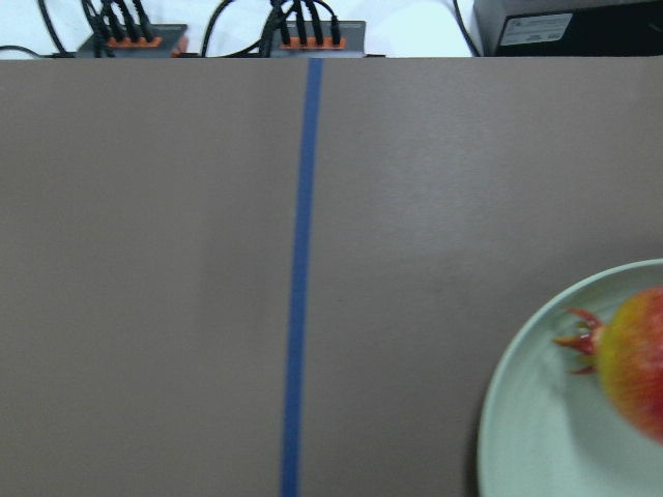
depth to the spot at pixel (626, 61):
311 mm.
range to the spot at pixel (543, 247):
278 mm.
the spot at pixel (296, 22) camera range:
428 mm.
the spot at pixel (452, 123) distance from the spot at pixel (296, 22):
203 mm.
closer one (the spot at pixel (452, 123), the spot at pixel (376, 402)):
The spot at pixel (376, 402).
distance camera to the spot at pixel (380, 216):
293 mm.
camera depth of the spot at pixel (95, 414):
272 mm.
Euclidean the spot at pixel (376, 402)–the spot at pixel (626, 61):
271 mm.
